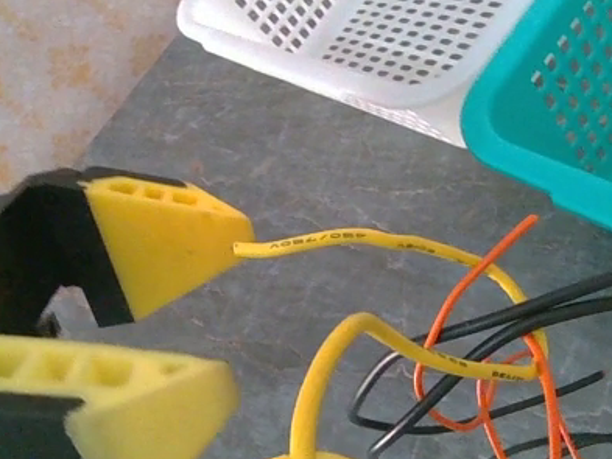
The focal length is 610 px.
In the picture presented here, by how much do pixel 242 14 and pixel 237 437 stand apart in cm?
30.7

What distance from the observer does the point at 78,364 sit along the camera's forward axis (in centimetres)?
13.5

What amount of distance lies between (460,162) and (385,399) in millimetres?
156

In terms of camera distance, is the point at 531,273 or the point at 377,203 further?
the point at 377,203

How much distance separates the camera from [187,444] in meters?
0.139

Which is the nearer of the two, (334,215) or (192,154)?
(334,215)

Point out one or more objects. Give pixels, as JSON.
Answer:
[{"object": "yellow cable", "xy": [304, 416]}]

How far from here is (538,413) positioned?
0.295 metres

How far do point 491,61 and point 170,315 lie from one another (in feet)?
0.971

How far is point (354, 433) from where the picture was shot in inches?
13.32

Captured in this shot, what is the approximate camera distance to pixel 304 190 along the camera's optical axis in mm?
448

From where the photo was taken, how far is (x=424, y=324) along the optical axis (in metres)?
0.349

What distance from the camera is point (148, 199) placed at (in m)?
0.222

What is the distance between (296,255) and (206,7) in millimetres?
193

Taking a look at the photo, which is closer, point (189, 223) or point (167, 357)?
point (167, 357)

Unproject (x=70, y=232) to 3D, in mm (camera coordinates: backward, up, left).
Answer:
(-226, -1, 87)

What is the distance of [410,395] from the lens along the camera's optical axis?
0.333m

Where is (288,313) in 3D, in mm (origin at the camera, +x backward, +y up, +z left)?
(-402, -56, 11)
